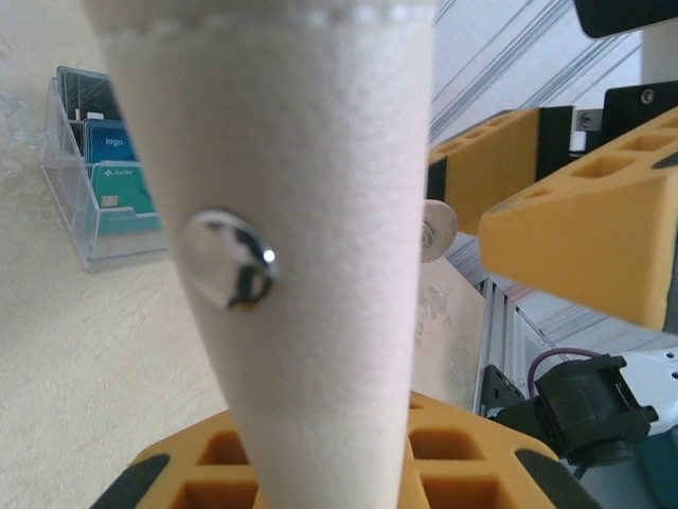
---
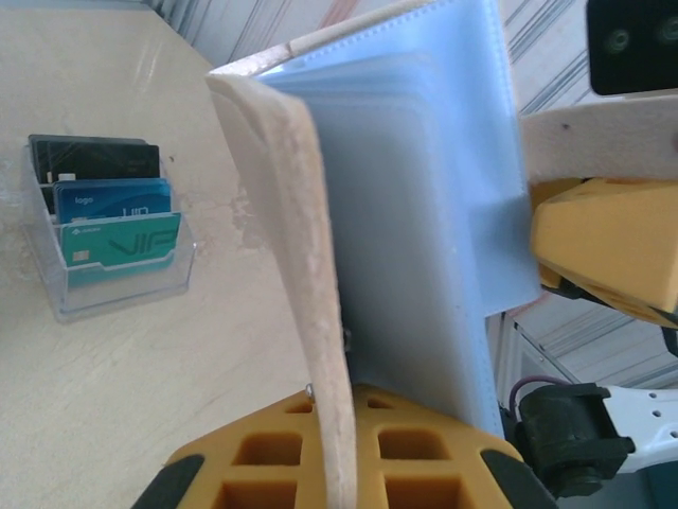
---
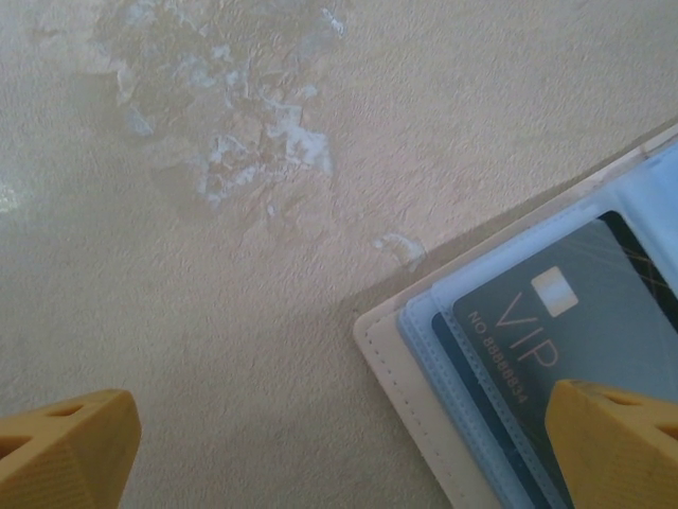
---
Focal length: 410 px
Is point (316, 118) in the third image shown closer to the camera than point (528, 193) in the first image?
No

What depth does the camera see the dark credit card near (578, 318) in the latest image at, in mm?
105

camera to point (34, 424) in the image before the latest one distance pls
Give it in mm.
258

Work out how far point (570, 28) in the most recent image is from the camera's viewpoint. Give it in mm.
131

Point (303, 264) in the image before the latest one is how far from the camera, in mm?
56

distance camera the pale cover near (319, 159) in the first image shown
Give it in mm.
40

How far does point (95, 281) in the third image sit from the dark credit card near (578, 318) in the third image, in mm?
134

